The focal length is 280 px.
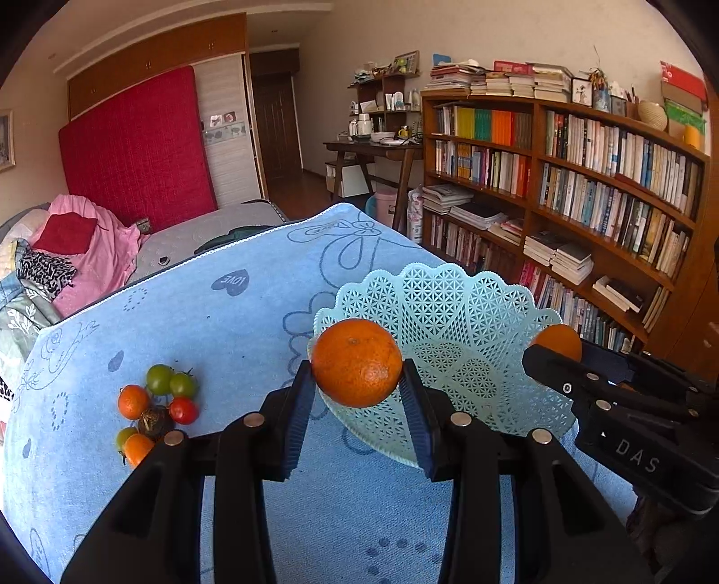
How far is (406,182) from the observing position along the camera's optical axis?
170.0 cm

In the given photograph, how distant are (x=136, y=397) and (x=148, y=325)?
167 mm

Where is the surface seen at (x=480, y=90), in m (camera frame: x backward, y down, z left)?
(-1.030, -1.063, -0.639)

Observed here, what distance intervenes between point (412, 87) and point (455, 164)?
909 millimetres

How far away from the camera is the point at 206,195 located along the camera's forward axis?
2.53 meters

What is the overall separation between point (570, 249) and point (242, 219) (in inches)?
77.37

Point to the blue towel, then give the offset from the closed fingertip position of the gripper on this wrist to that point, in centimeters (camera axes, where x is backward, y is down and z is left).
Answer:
(224, 324), offset (-18.7, 0.0, 16.5)

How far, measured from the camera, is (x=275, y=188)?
407.9 cm

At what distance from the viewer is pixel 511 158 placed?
44.78 inches

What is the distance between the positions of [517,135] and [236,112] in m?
3.01

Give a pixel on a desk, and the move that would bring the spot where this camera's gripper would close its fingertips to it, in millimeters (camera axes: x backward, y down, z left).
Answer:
(382,152), offset (-1504, -978, -170)

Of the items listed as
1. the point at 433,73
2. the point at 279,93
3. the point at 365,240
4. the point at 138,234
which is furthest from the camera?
the point at 279,93

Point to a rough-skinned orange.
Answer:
(357, 359)

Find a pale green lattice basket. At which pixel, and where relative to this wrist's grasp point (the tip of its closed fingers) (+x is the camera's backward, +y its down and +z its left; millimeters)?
[449, 287], offset (-154, -44, -99)

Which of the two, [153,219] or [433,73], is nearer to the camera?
[433,73]

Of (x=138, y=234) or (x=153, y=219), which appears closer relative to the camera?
(x=138, y=234)

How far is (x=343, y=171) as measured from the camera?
8.744 feet

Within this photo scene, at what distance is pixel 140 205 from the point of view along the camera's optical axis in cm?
216.0

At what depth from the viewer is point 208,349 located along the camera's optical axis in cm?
28.4

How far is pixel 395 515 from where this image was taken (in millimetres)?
145

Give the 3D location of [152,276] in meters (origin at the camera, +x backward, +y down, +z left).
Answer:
(-0.458, -0.042, 0.424)
